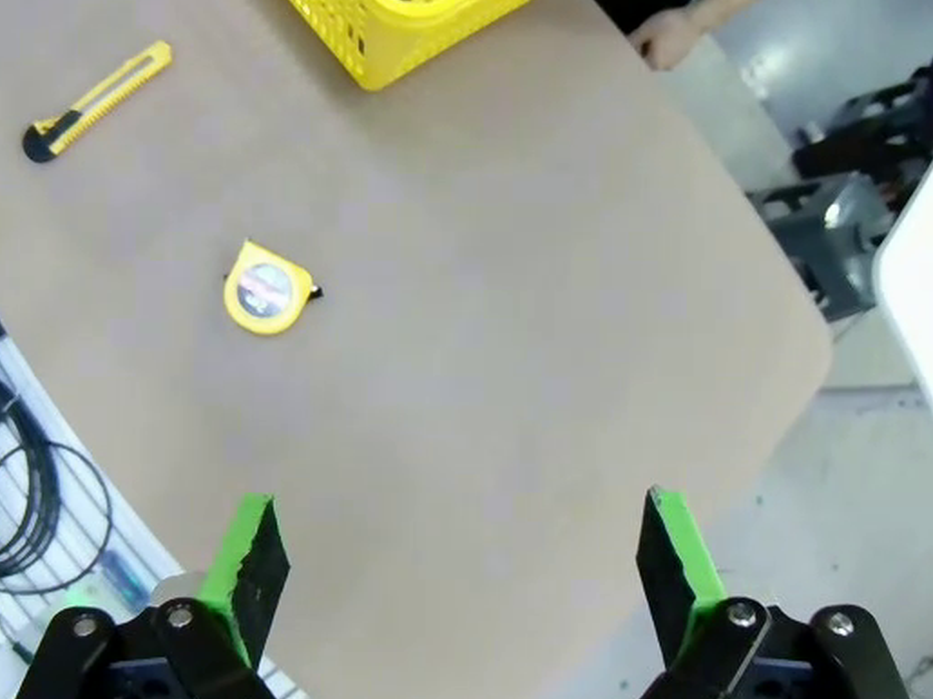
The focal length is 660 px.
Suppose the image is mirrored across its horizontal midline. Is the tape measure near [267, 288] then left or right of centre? left
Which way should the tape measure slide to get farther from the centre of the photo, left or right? left
